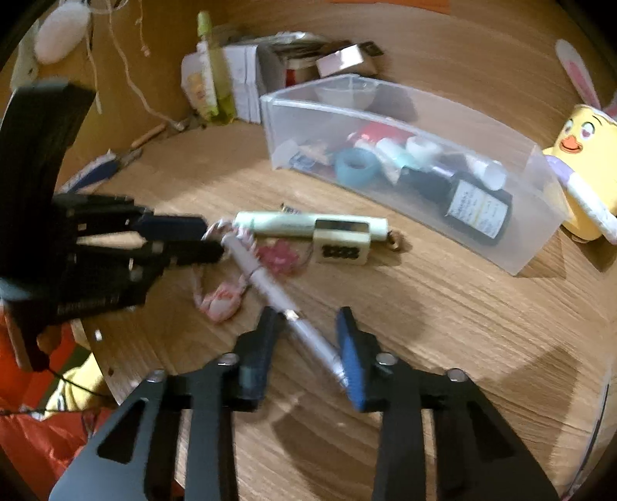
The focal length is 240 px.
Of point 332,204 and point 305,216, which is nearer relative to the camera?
point 305,216

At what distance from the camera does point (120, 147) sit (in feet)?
1.055

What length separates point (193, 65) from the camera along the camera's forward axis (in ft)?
0.942

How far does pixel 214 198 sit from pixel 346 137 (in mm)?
131

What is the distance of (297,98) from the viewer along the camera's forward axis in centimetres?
20.0

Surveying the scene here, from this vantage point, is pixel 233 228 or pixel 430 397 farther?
pixel 233 228

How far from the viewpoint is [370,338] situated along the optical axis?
90 millimetres

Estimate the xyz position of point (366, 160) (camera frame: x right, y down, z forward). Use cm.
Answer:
(4.7, -7.3, 16.6)

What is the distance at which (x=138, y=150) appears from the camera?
32.5 cm

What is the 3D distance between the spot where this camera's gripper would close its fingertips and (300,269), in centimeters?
3.7

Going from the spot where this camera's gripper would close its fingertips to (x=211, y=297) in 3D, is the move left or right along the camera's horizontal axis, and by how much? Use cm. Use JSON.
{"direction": "left", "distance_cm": 5.6}

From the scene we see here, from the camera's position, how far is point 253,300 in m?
0.141

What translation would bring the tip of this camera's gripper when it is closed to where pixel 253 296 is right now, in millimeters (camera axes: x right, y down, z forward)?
(-32, -12, 13)

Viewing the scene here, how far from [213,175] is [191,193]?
3.4 cm

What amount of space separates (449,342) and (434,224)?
9.2 cm

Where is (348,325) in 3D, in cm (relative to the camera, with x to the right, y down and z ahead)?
(1.9, 3.0, 9.9)

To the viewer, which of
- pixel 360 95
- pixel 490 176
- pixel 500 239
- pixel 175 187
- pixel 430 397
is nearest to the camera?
pixel 430 397

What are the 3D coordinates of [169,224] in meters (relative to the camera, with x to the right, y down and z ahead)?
(-0.093, -0.022, 0.146)

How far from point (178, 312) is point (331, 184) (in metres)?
0.165

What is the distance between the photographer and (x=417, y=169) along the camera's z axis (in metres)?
0.143

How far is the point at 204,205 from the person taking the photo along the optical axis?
0.204m

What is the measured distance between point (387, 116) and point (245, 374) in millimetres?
316

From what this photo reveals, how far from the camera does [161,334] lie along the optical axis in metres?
0.127

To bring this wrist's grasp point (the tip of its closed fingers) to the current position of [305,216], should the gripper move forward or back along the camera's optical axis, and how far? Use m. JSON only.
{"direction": "forward", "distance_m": 0.032}

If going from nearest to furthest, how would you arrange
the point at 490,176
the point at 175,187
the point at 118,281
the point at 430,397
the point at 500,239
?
1. the point at 430,397
2. the point at 118,281
3. the point at 490,176
4. the point at 500,239
5. the point at 175,187

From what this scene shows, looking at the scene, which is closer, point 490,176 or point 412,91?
point 490,176

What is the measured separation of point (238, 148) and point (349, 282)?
0.232 m
